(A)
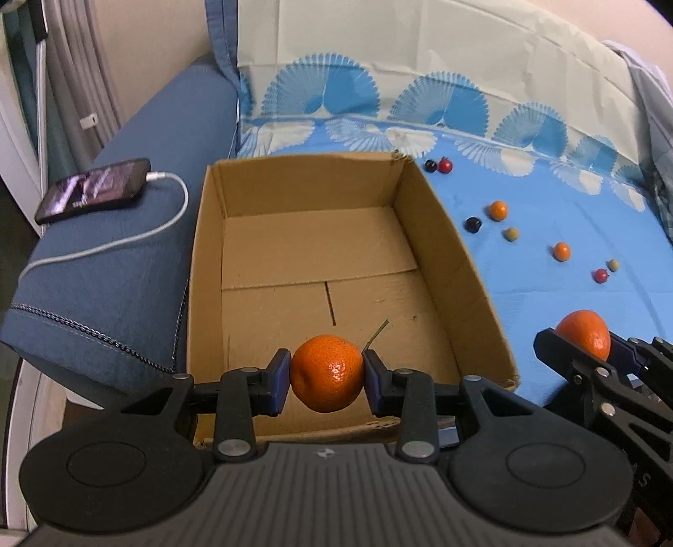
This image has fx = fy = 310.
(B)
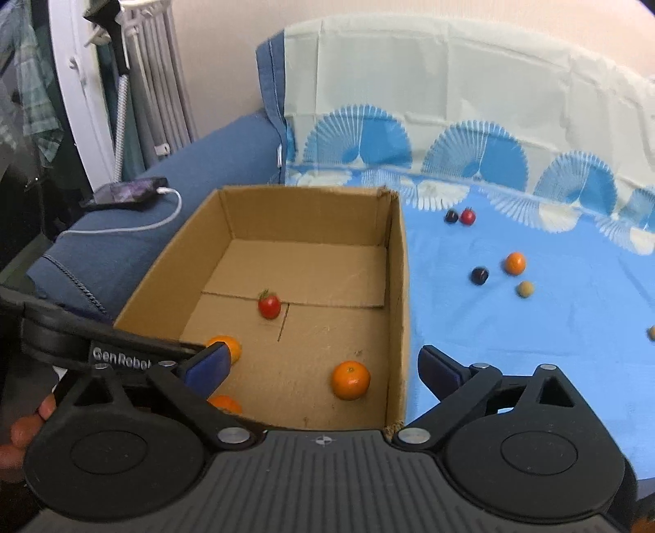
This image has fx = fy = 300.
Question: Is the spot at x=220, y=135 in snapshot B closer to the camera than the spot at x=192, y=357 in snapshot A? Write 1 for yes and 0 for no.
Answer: 0

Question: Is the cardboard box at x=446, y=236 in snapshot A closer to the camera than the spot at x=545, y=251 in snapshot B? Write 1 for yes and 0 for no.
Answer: 1

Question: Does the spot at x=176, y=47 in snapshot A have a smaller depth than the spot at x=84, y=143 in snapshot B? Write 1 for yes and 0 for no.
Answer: 1

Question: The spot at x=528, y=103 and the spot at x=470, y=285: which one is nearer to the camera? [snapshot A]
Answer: spot at x=470, y=285

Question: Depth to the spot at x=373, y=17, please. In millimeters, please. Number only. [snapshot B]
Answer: 538

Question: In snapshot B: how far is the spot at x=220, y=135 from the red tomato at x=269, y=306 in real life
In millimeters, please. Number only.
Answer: 476

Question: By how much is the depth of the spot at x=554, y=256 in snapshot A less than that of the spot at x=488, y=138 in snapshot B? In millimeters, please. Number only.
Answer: 101

